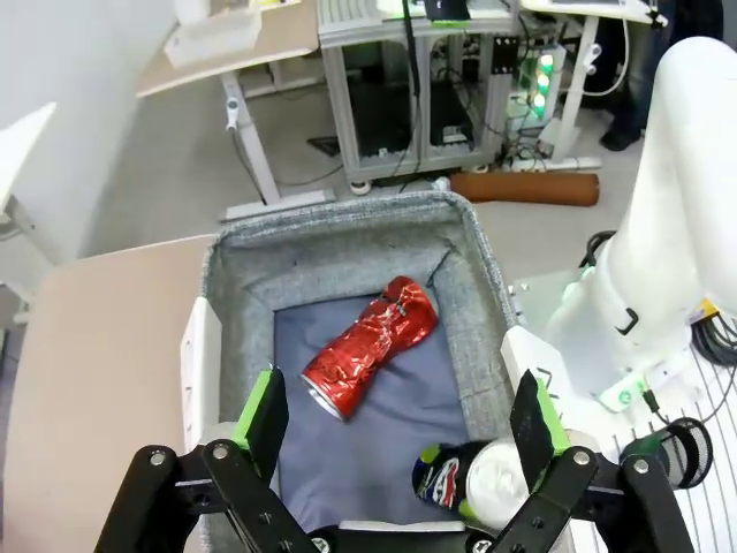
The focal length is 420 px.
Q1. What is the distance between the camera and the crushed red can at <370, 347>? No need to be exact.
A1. The distance from the camera to the crushed red can at <370, 347> comes out to 15 inches.

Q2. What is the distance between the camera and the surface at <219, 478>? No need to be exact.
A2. The distance from the camera to the surface at <219, 478> comes out to 3 inches.

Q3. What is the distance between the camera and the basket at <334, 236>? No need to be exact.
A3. The distance from the camera to the basket at <334, 236> comes out to 14 inches.

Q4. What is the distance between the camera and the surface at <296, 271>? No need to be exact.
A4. The distance from the camera to the surface at <296, 271> comes out to 15 inches.

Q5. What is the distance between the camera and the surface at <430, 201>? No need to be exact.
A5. The distance from the camera to the surface at <430, 201> comes out to 14 inches.

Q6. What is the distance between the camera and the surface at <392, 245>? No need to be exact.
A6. The distance from the camera to the surface at <392, 245> comes out to 15 inches.

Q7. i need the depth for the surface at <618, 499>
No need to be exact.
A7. The depth at the surface at <618, 499> is 3 inches.

